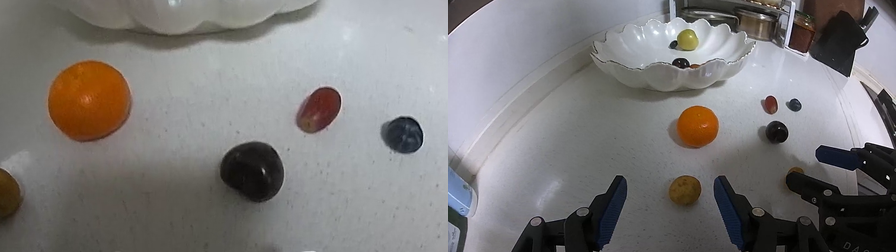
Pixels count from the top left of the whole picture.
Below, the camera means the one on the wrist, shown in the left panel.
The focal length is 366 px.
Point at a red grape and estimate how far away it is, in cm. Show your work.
Pixel: (318, 109)
Opposite edges: (306, 97), (331, 123)
Span in pixels = √((331 − 306)² + (123 − 97)²) = 36 px
True span ≈ 2.0 cm
Distance = focal length × true span / span in pixels = 366 × 2.0 / 36 = 20.3 cm
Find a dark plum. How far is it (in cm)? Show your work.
Pixel: (252, 170)
Opposite edges: (228, 151), (280, 188)
Span in pixels = √((280 − 228)² + (188 − 151)²) = 64 px
True span ≈ 2.9 cm
Distance = focal length × true span / span in pixels = 366 × 2.9 / 64 = 16.6 cm
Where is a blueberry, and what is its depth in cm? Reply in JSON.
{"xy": [403, 134], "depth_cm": 18.2}
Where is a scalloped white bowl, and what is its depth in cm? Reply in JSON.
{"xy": [186, 4], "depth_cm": 19.3}
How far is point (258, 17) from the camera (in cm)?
22.0
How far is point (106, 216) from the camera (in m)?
0.167
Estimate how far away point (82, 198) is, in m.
0.173
